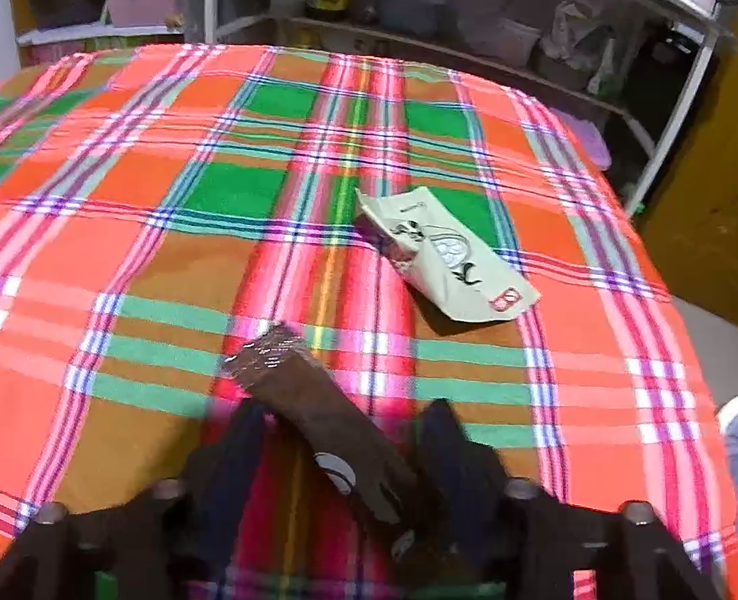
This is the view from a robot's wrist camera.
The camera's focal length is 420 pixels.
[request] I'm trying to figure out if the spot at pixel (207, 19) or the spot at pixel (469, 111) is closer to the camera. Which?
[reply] The spot at pixel (469, 111)
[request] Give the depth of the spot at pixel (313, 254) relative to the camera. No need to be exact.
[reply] About 7 inches
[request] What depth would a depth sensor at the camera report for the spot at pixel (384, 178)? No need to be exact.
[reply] About 8 inches
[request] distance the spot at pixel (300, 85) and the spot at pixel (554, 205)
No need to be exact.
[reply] About 8 inches
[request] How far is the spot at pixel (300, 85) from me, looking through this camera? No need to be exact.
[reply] About 11 inches
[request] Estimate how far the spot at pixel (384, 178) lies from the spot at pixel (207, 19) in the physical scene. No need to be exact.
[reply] About 32 inches
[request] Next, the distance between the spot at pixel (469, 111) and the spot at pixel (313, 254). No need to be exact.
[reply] About 8 inches
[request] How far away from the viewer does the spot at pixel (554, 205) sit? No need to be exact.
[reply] About 9 inches
